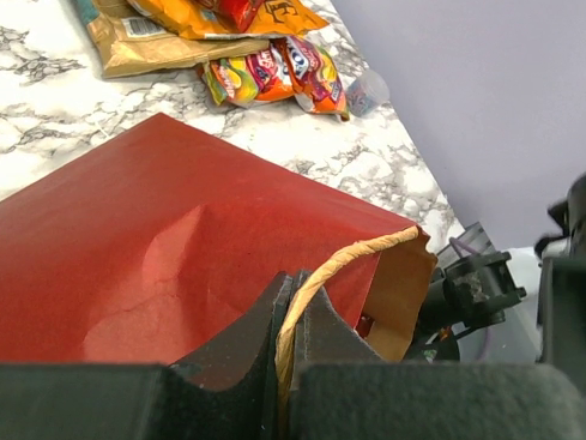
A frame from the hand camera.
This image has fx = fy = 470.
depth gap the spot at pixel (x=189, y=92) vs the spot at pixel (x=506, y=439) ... 537 millimetres
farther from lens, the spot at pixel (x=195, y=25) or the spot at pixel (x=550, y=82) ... the spot at pixel (x=550, y=82)
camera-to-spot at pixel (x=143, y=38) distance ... 503 millimetres
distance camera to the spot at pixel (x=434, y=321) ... 617 millimetres
